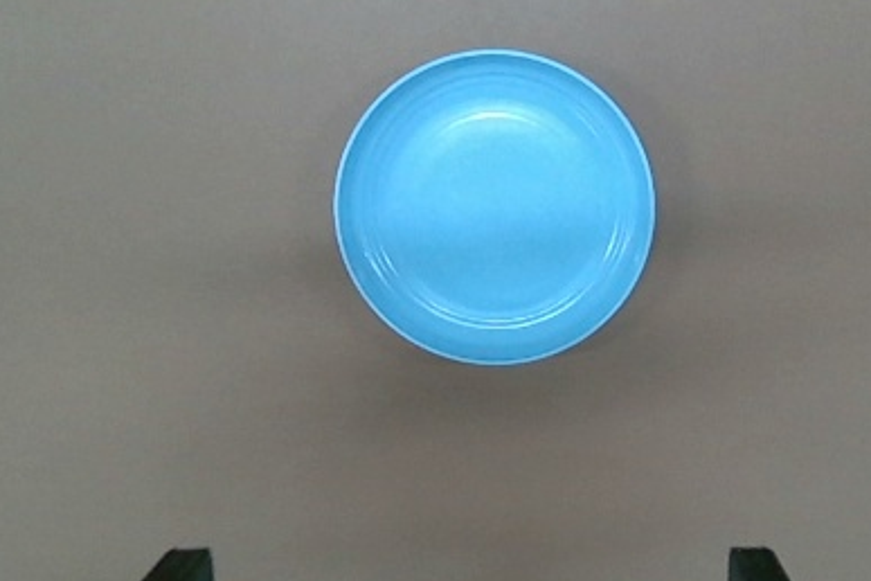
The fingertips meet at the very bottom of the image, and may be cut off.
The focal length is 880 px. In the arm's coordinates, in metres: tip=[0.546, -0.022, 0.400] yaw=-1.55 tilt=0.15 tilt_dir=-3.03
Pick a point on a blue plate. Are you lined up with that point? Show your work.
Blue plate: pixel (494, 210)
Going straight down, the gripper lands at: (503, 187)
Gap right in the picture: about -0.006 m
Gap up in the picture: about -0.015 m
Picture right, in the arm's axes = (cos(yaw), sin(yaw)) = (cos(-1.55), sin(-1.55)) = (0.021, -1.000)
Picture up, in the arm's axes = (-sin(yaw), cos(yaw)) = (1.000, 0.021)
Move = gap right * picture right + gap up * picture up = -0.006 * (0.021, -1.000) + (-0.015) * (1.000, 0.021) = (-0.015, 0.006) m
Goal = tip + move = (0.546, -0.022) + (-0.015, 0.006) = (0.531, -0.016) m
Length of the move = sqrt((-0.015)^2 + 0.006^2) = 0.016 m
Lined up (within 0.02 m)? 0.016 < 0.02, so yes
